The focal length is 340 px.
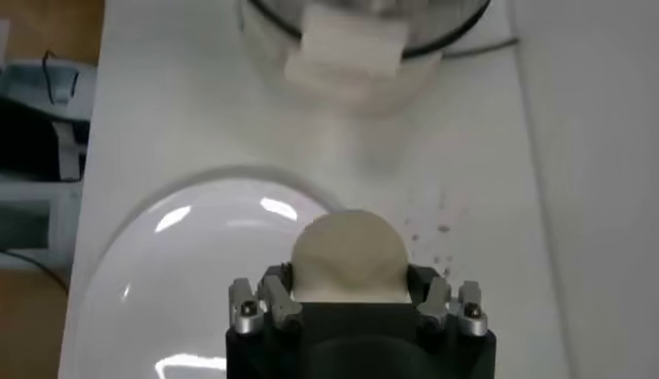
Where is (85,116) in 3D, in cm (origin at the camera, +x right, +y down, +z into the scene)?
(-64.9, -19.4, 87.7)

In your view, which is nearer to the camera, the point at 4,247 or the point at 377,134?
the point at 377,134

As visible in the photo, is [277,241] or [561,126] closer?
[277,241]

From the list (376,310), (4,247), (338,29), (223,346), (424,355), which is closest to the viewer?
(424,355)

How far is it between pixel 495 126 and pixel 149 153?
0.448 meters

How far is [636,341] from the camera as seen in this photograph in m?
0.363

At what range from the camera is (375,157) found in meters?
0.433

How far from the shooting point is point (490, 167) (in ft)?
1.480

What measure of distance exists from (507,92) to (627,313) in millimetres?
306

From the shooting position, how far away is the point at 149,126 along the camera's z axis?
40.1 centimetres

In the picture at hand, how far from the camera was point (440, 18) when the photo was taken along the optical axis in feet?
1.118

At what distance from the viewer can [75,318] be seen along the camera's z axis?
0.352 m

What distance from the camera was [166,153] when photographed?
15.66 inches

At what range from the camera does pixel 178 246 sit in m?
0.373

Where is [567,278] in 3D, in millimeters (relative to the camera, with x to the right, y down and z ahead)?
(305, 114, 435)

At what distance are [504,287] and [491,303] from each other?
0.085ft

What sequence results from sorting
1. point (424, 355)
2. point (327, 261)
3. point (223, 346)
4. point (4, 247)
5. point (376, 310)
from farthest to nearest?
point (4, 247)
point (223, 346)
point (327, 261)
point (376, 310)
point (424, 355)

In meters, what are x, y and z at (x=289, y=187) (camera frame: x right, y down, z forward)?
(-0.051, -0.004, 0.397)

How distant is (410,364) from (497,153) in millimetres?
404

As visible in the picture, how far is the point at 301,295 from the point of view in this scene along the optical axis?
0.709 ft

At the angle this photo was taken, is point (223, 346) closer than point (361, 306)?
No

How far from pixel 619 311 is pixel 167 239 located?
51.7 centimetres

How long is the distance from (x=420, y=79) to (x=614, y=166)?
249 mm
